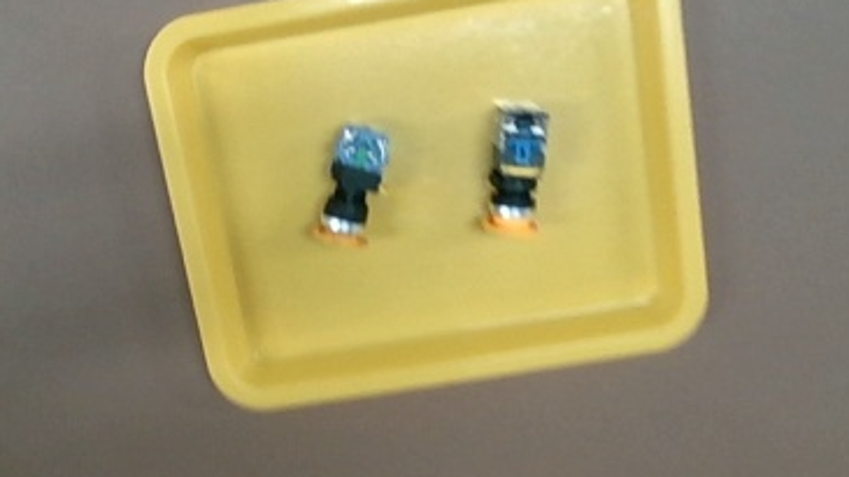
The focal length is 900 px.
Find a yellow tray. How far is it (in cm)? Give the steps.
Pixel: (305, 322)
Endpoints: (177, 224), (691, 137)
Span in pixels = √((691 - 177)² + (224 - 137)²) = 521 px
Physical span ≈ 33.4 cm
Depth = focal length × physical span / span in pixels = 900 × 33.4 / 521 = 57.7 cm
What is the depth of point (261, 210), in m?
0.613
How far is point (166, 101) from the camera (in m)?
0.574
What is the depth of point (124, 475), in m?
0.656
